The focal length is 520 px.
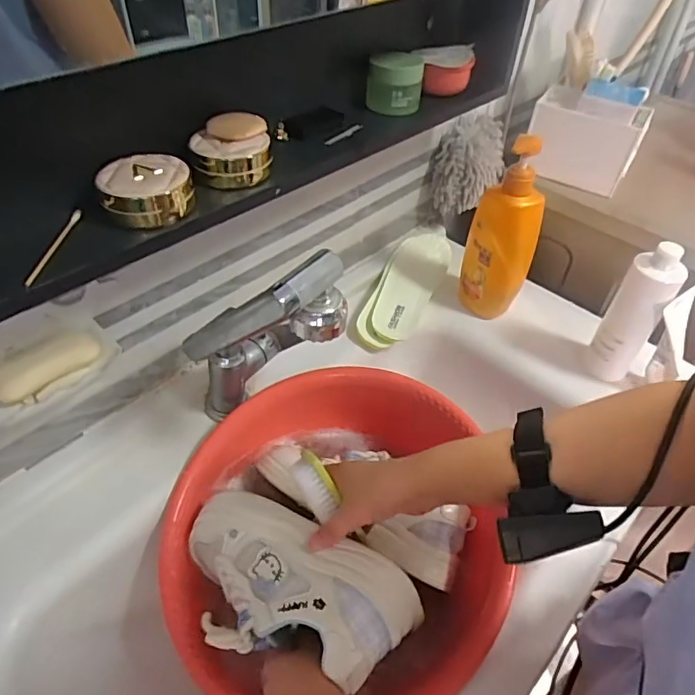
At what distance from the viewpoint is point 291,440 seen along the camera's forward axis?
2.217 feet

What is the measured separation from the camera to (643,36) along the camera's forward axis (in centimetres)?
82.8

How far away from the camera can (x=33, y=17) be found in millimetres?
598

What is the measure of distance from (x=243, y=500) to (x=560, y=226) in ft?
2.14

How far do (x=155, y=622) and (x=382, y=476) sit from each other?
1.105 ft

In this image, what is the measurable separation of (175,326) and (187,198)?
22.2 centimetres

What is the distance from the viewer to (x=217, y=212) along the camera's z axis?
1.461 feet

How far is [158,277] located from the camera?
1.823ft

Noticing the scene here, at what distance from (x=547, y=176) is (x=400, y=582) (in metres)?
0.68

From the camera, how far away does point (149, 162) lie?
1.398ft

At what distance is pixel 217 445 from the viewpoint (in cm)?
60.8

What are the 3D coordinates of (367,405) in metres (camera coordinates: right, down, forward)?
(0.025, 0.073, 0.649)

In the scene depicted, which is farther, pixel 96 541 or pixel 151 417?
pixel 151 417

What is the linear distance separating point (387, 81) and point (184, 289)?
323 millimetres

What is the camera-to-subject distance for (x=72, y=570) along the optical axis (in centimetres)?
52.9

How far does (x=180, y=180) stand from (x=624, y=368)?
1.967 ft

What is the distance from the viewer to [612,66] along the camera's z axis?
2.510 feet

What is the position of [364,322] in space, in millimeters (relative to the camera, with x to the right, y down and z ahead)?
(25, -36, 739)

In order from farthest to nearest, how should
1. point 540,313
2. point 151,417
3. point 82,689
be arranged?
point 540,313
point 151,417
point 82,689

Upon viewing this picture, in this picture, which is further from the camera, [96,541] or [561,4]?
[561,4]

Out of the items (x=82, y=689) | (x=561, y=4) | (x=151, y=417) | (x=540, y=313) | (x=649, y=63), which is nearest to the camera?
(x=82, y=689)

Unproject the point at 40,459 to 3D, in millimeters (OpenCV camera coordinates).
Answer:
(-332, 120, 556)

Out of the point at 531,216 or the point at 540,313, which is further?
the point at 540,313
